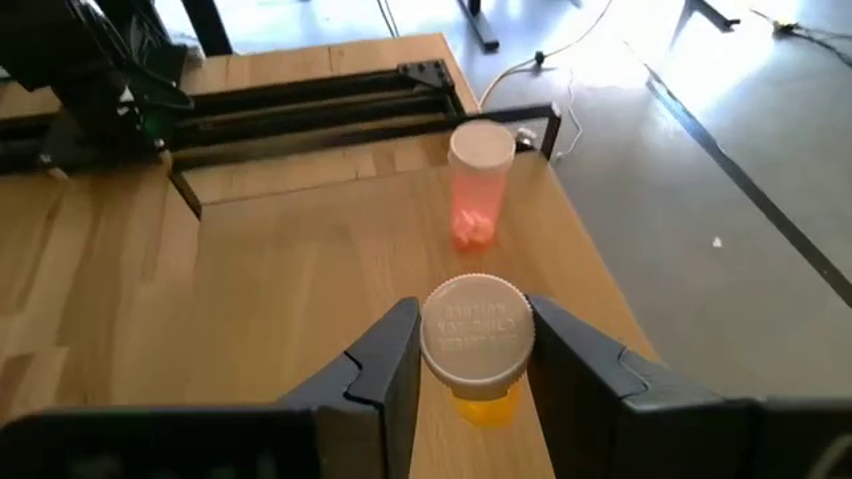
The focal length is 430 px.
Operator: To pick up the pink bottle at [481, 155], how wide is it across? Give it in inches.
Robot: Around 0.9 in across.
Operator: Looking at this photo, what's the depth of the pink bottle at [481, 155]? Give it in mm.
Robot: About 170 mm from the camera.
